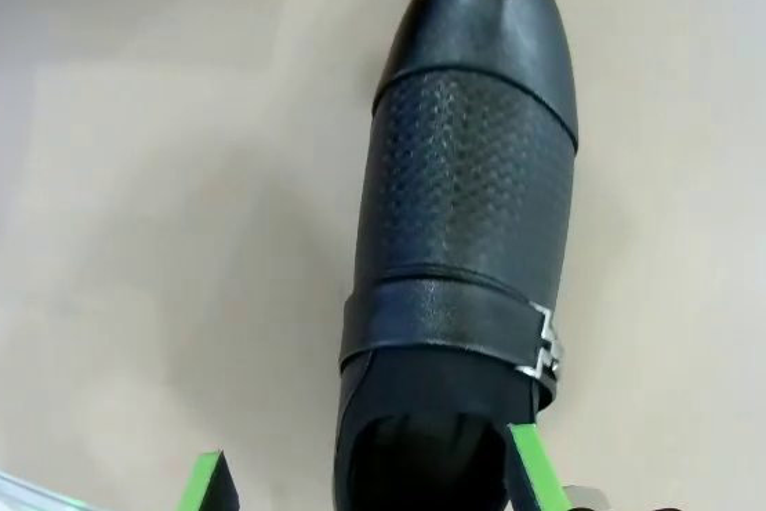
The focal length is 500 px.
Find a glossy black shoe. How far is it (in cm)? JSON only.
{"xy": [450, 357], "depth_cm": 14.3}
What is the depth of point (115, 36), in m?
0.192
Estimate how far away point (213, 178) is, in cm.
21.6
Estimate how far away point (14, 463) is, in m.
0.289
